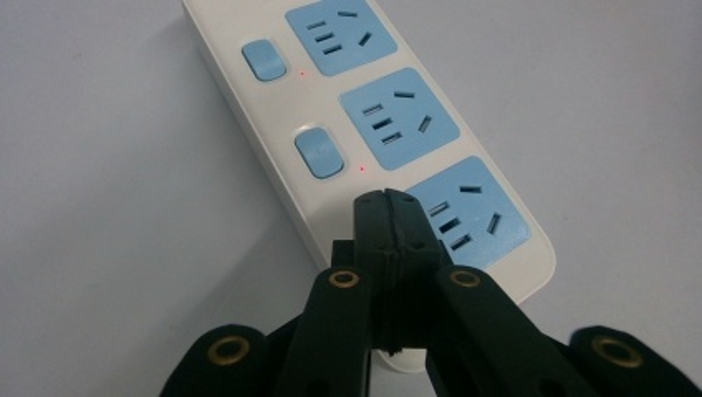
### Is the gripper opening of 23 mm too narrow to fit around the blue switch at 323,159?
no

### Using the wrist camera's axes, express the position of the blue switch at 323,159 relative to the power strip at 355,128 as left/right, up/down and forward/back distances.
left 11 mm, then down 12 mm, then back 5 mm

